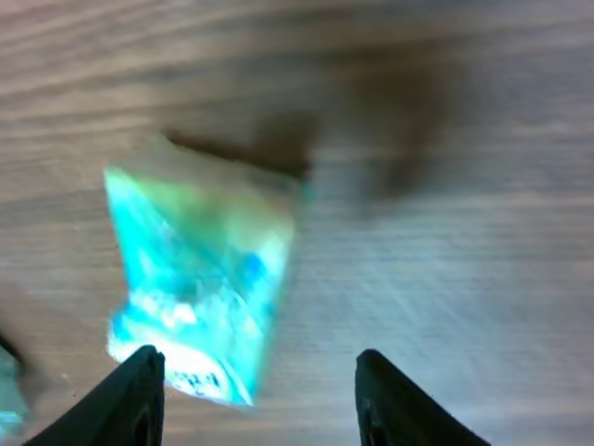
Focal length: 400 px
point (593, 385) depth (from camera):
13.5 cm
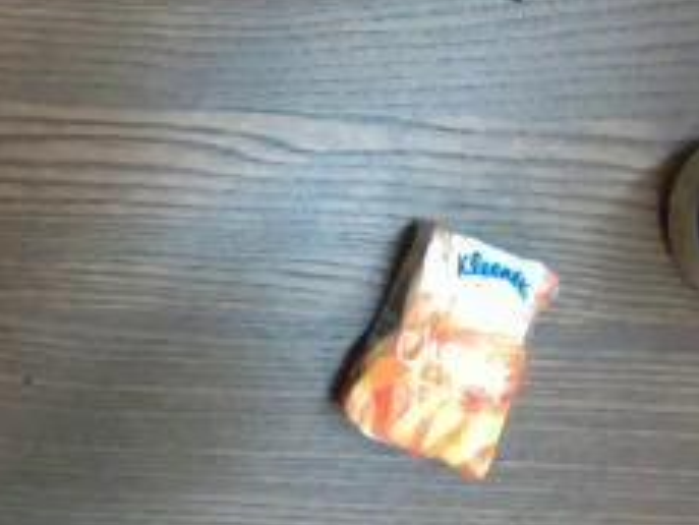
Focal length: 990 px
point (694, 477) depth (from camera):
38.4 cm
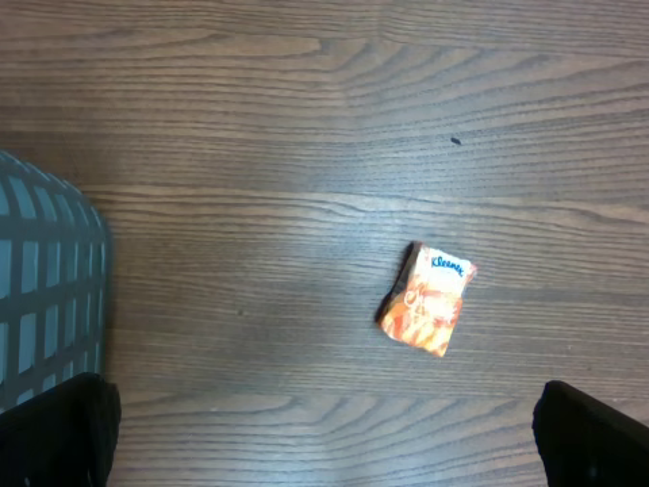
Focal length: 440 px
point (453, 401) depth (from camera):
35.7 cm
